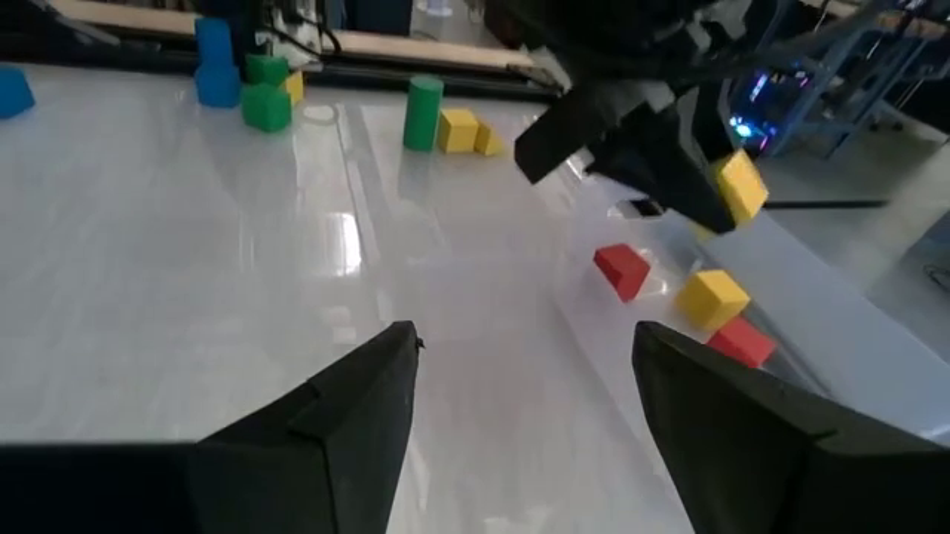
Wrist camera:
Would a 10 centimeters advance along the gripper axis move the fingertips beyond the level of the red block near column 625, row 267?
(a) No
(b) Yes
a
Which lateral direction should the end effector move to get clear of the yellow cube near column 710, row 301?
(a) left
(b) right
a
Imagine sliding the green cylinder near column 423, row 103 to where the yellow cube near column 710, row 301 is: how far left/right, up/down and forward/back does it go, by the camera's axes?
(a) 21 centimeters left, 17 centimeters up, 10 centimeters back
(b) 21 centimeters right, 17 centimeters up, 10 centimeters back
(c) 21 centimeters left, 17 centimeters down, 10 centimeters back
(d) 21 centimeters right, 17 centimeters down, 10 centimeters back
d
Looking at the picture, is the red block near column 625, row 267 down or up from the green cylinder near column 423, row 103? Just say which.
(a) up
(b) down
b
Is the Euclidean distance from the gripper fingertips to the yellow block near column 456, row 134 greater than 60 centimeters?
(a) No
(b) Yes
a
